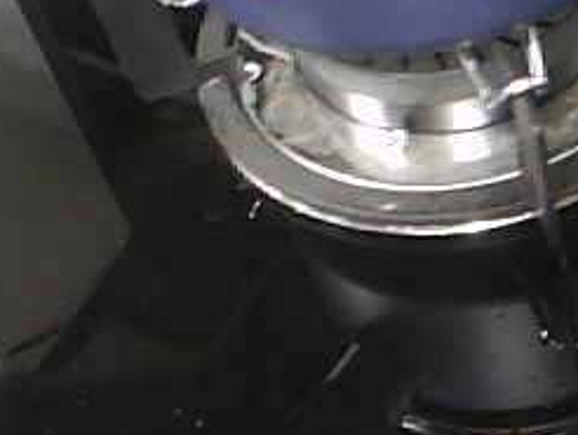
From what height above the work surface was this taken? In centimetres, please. 28
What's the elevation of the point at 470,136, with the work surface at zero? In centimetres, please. 2
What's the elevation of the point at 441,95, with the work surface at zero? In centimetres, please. 4
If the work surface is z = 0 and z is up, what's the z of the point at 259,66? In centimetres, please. 2
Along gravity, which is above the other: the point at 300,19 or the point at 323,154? point at 300,19
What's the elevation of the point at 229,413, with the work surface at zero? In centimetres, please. 0
